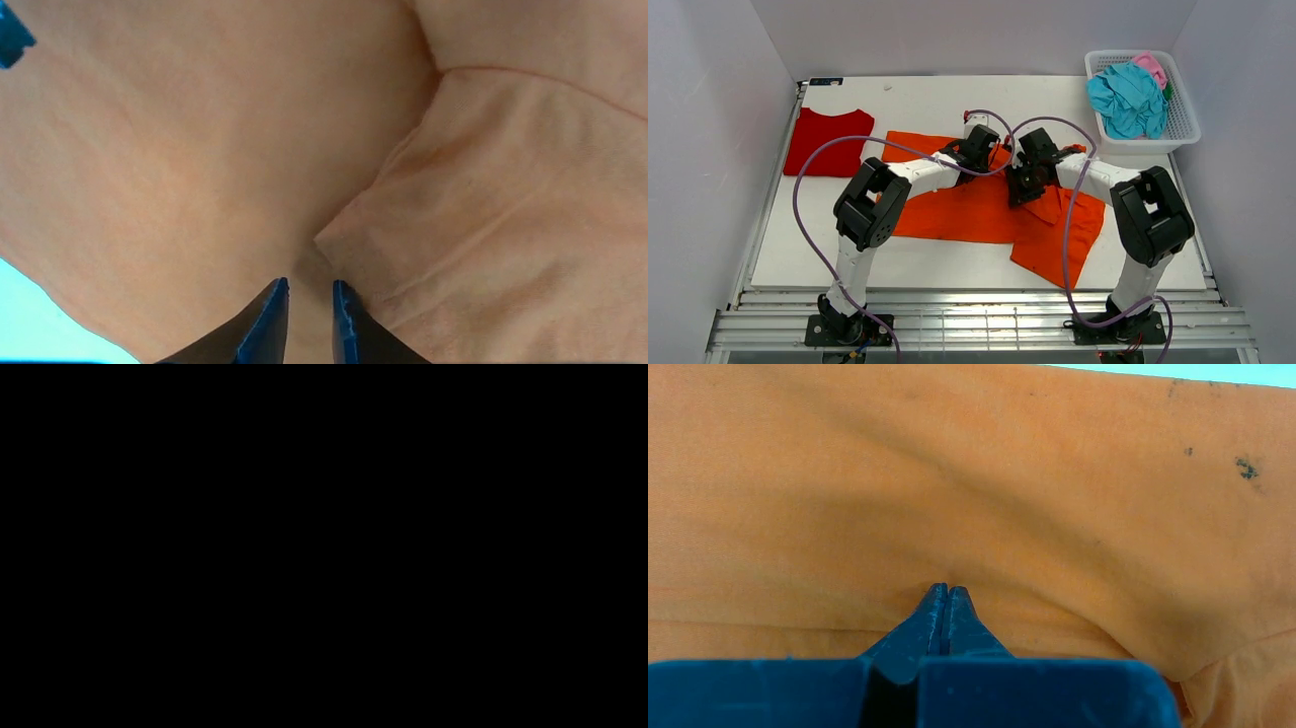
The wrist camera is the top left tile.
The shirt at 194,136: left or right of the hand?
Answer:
left
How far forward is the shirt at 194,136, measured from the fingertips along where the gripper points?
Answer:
approximately 41 millimetres
